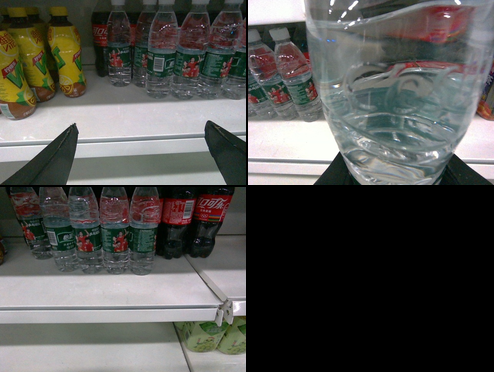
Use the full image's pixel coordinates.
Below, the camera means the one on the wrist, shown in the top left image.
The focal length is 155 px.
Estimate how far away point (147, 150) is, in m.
0.283
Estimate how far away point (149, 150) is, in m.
0.283
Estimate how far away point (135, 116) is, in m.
0.335
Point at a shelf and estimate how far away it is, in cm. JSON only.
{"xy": [115, 115], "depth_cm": 33.7}
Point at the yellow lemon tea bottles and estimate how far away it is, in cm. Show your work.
Position in the image: (65, 54)
Opposite edges: (53, 55), (81, 47)
Size in pixels = √((81 − 53)² + (55 − 47)²) = 29 px
Real size ≈ 6.2 cm
Depth = focal length × real size ÷ size in pixels = 155 × 6.2 ÷ 29 = 33.1 cm
